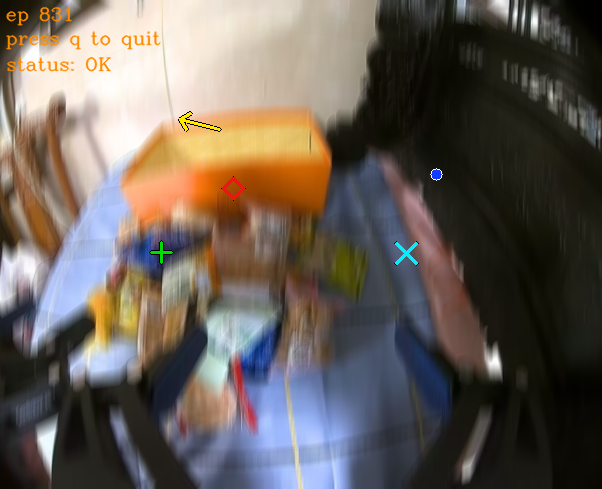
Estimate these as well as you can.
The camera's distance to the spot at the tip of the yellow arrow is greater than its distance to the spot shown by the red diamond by 12cm.
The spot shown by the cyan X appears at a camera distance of 36cm.
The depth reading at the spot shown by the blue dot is 36cm.
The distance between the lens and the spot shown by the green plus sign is 24cm.
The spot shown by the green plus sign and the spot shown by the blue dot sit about 46cm from each other.
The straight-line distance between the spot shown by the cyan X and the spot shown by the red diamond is 30cm.
